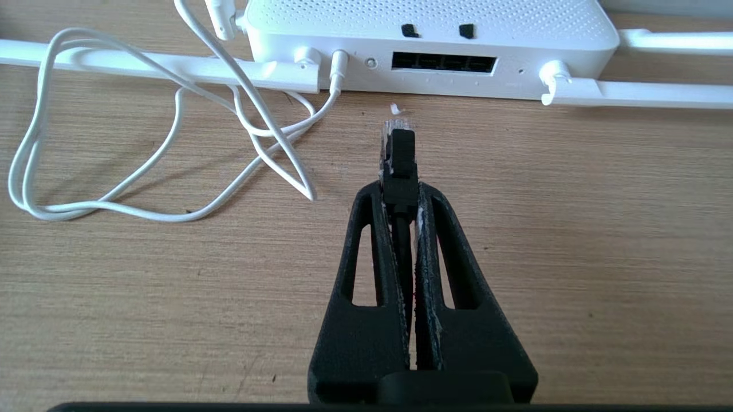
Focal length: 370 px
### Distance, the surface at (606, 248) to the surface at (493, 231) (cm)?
5.2 cm

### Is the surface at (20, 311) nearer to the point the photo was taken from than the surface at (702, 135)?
yes

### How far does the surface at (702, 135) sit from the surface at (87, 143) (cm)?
32.6 cm

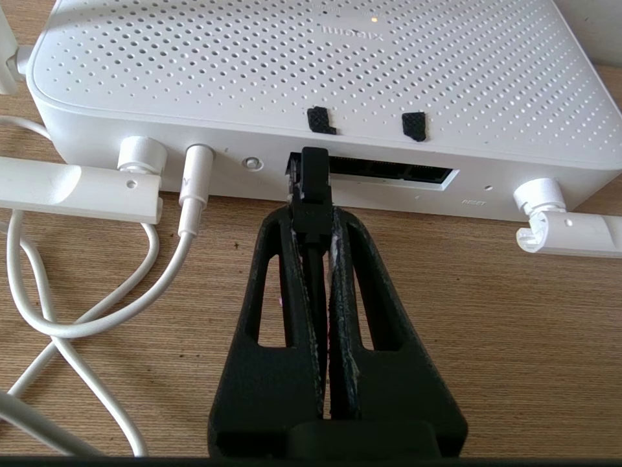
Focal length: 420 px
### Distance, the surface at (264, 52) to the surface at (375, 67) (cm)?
3.8 cm

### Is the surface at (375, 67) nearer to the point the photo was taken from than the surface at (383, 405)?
no

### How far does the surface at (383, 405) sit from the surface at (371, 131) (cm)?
8.3 cm

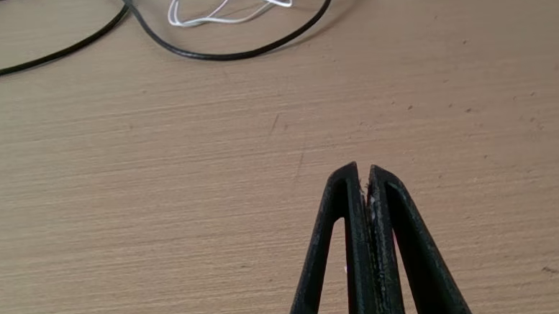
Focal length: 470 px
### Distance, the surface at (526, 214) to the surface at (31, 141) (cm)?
32.7 cm

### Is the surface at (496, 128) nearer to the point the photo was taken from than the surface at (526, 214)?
no

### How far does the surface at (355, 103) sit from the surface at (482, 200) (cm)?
11.9 cm

